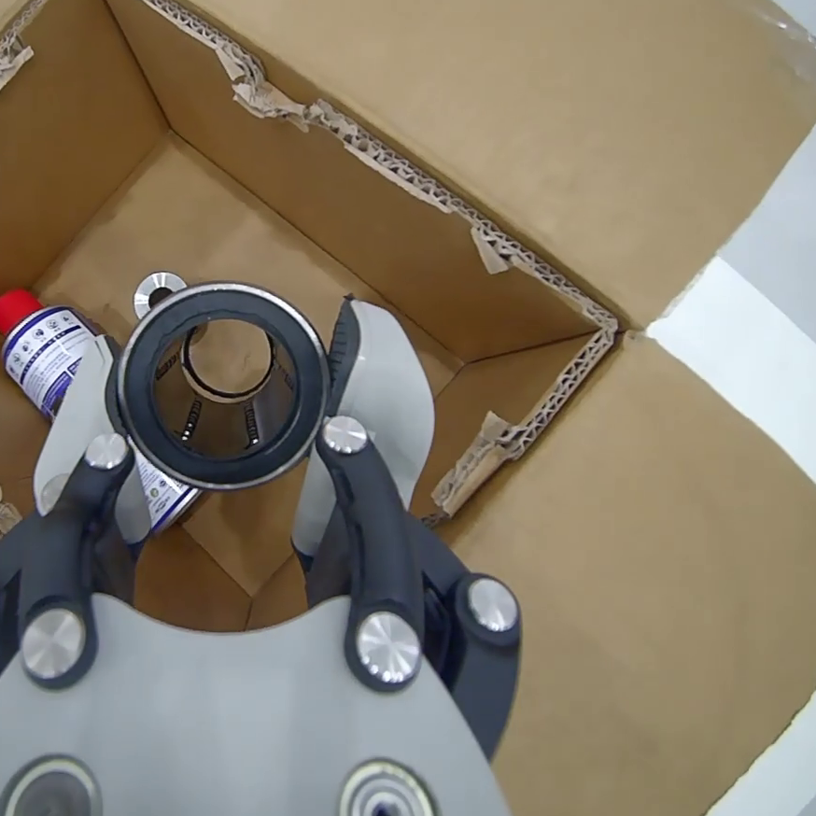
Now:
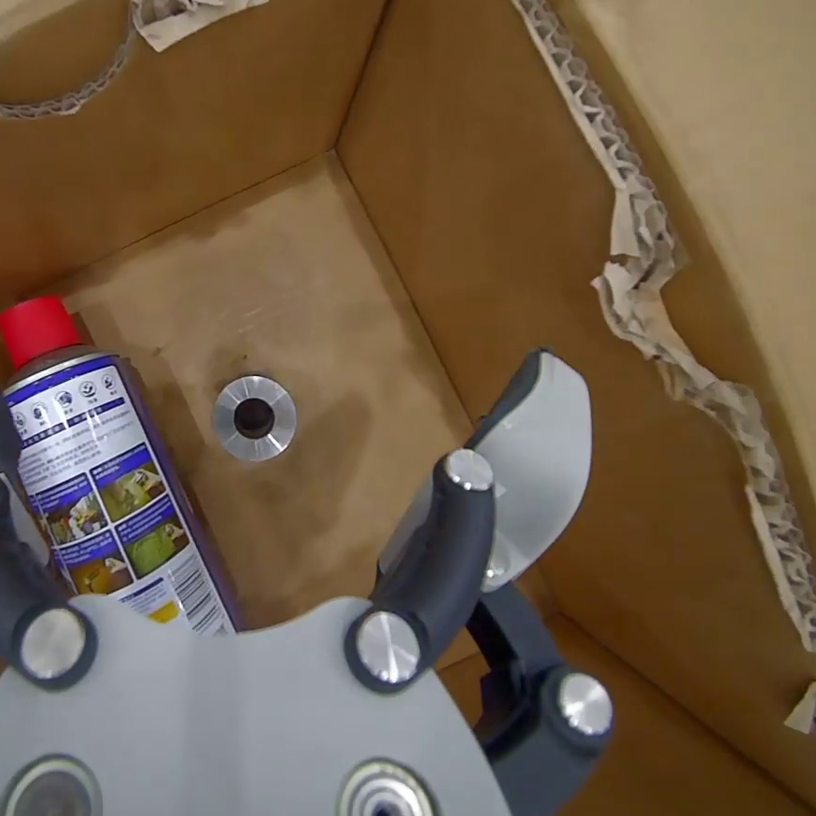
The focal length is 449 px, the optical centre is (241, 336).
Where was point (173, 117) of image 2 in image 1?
[32, 139]
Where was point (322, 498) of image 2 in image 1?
[253, 356]
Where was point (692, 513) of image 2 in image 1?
[371, 195]
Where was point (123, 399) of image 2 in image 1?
[79, 325]
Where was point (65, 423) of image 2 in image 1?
[43, 346]
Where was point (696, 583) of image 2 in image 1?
[417, 241]
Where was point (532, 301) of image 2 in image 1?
[262, 139]
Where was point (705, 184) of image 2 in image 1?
[241, 24]
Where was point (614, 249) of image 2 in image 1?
[232, 79]
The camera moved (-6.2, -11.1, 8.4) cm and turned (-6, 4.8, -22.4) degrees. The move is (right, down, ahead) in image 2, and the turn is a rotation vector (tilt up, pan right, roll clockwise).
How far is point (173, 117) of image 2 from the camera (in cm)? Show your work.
Match in image 1: (32, 139)
Lens distortion: small
With the camera's turn undone = (32, 139) rotated by (6, -4.8, 22.4) degrees = (82, -9)
Disparity in y = -9 - 117 = -126 px
Pixels from centre = -9 - 336 = -345 px
Depth = (focal length × move down - pixels from centre × move ahead) / disparity = (449 × (-11.1) - (-345) × 8.4) / (-126) = (-4983.9 - (-2898)) / (-126) = -2085.9 / (-126) = 16.6 cm
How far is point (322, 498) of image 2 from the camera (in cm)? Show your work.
Match in image 1: (253, 356)
Lens distortion: small
With the camera's turn undone = (253, 356) rotated by (6, -4.8, 22.4) degrees = (217, 306)
Disparity in y = 306 - 498 = -192 px
Pixels from centre = 306 - 336 = -30 px
Depth = (focal length × move down - pixels from centre × move ahead) / disparity = (449 × (-11.1) - (-30) × 8.4) / (-192) = (-4983.9 - (-252)) / (-192) = -4731.9 / (-192) = 24.6 cm
